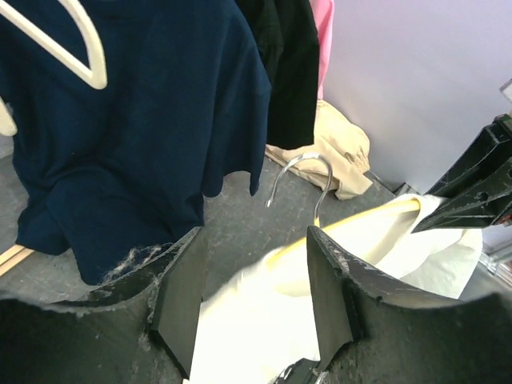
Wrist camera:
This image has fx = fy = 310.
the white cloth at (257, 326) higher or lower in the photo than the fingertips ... lower
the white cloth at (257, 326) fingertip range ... 13.7cm
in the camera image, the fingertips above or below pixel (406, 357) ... above
